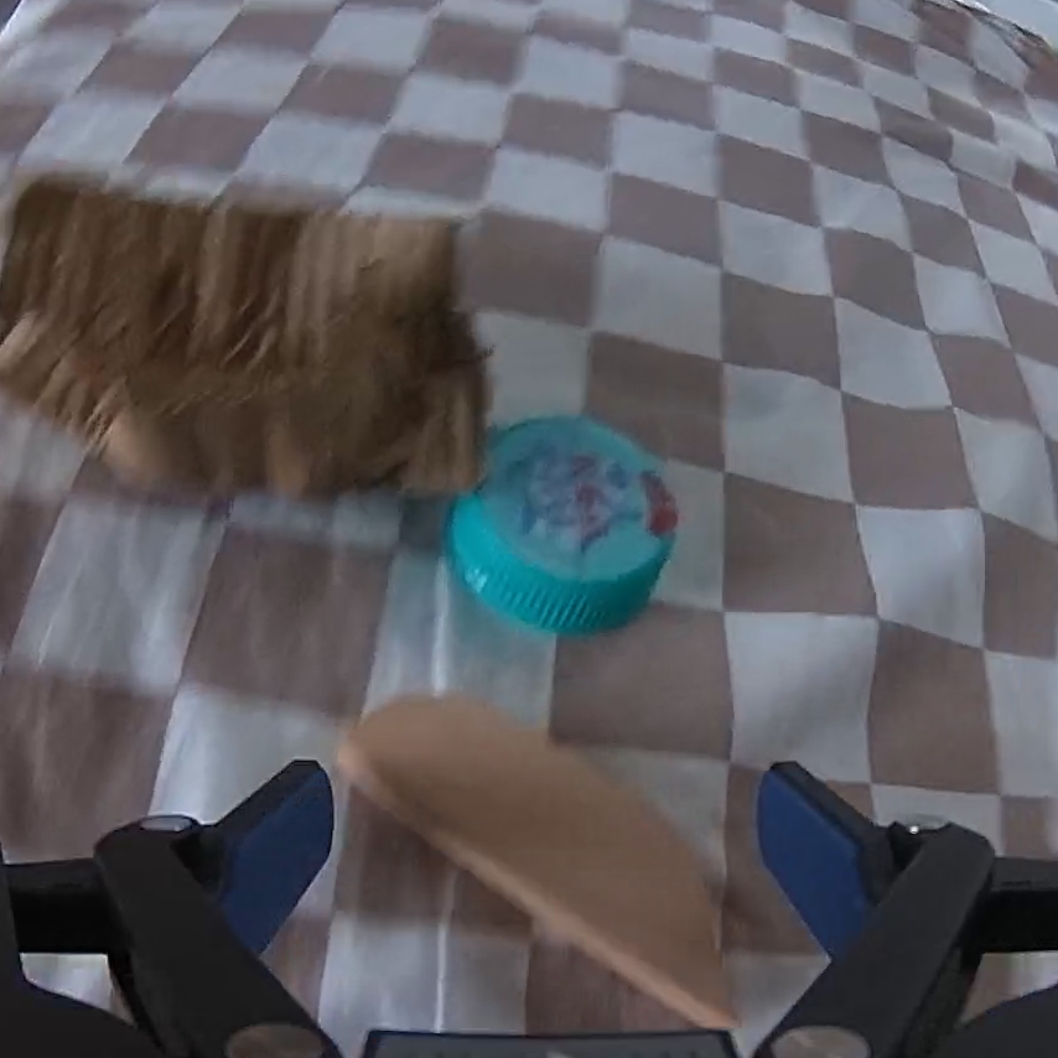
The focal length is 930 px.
I need the width of the teal round lid @ (561, 520). -> Approximately 4.2 centimeters
Depth estimate for the checkered cloth @ (795, 156), please. -> Approximately 31.4 centimeters
